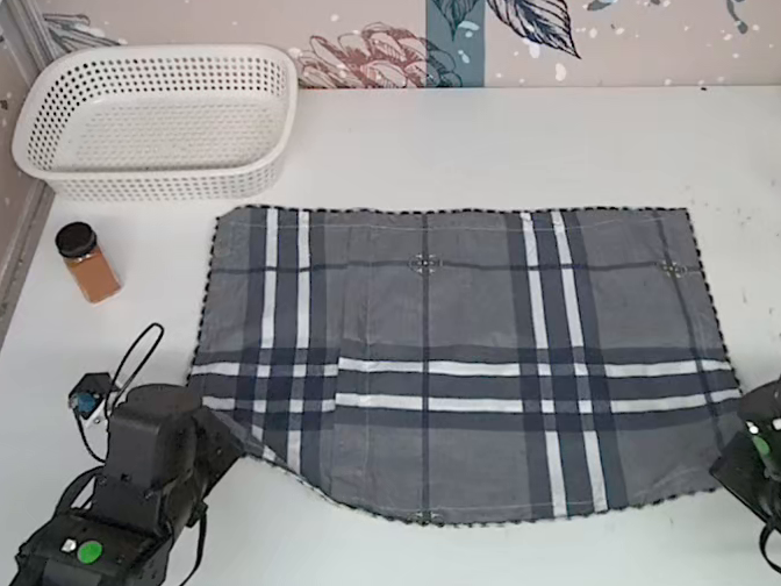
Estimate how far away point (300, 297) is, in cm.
102.2
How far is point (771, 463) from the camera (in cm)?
64.2
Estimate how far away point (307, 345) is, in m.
0.988
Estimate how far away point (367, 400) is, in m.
0.939
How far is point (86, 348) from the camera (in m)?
0.991
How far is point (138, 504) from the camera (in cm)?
60.7
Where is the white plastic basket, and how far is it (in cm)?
(101, 122), 122.1 cm
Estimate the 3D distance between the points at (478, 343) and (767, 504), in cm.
36.8
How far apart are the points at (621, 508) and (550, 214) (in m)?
0.395
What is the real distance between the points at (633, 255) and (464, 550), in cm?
41.3
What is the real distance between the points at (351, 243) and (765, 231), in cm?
53.5
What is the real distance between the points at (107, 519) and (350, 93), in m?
0.764
